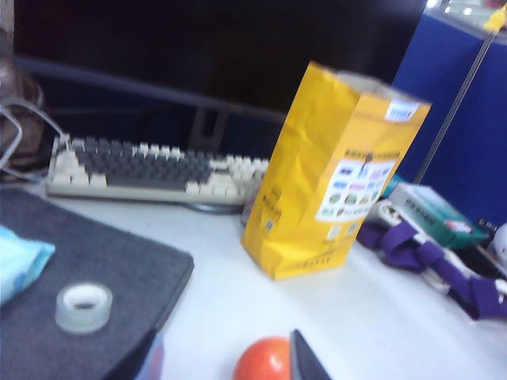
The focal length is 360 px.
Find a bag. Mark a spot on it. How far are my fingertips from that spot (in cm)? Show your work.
Where the fingertips would meet: at (225, 335), depth ≈ 9.5 cm
Bag: at (349, 131), depth ≈ 40.0 cm
Ahead = object depth − fingertip depth = 40.0 − 9.5 = 30.5 cm
Right of the fingertips ≈ 10.9 cm
Down from the fingertips ≈ -10.5 cm
Distance = √(ahead² + right² + down²) = √(30.5² + 10.9² + (-10.5)²) = 34.0 cm
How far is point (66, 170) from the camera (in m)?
0.526
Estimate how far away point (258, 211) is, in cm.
51.9
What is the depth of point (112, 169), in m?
0.561
